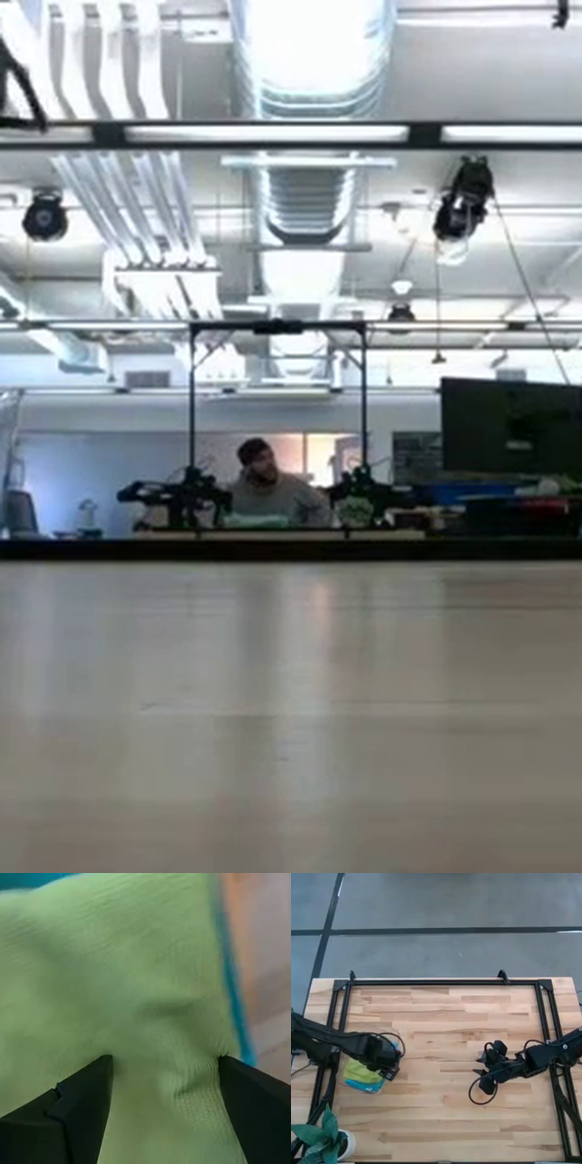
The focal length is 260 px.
The gap from the gripper tips to the lime green towel @ [43, 994] is around 6.3 centimetres.
